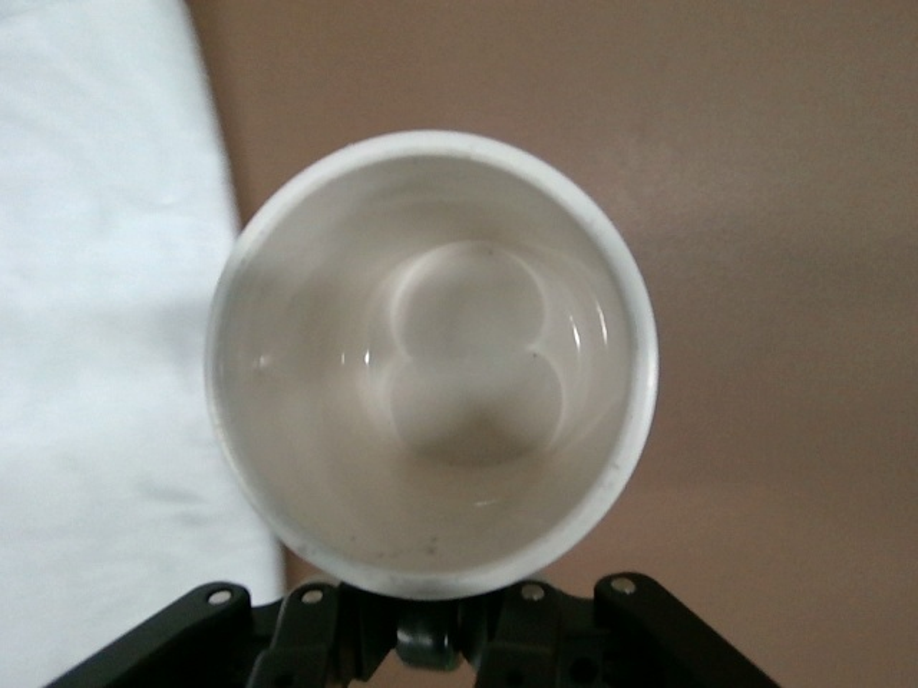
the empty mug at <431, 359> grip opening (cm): 9.0
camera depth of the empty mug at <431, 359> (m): 0.212
